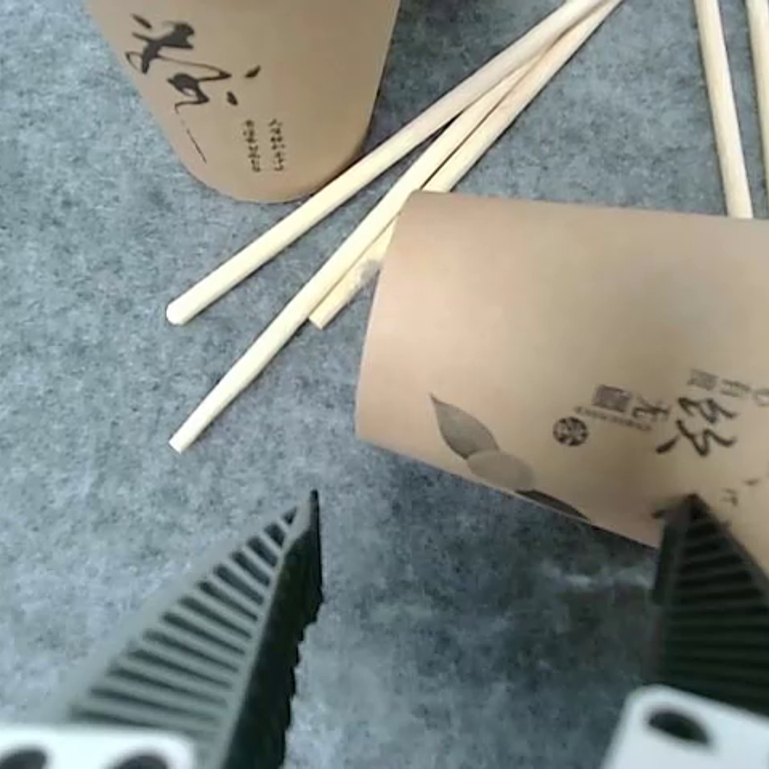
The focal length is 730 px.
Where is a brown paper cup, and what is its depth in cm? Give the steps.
Position in the image: (607, 364)
Endpoints: (629, 535), (647, 212)
Size in the image = √((647 - 629)² + (535 - 212)²) = 324 px
True size ≈ 5.0 cm
Distance from the camera = focal length × true size / size in the image = 730 × 5.0 / 324 = 11.3 cm
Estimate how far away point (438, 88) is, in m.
0.186
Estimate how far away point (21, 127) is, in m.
0.173
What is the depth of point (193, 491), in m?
0.158
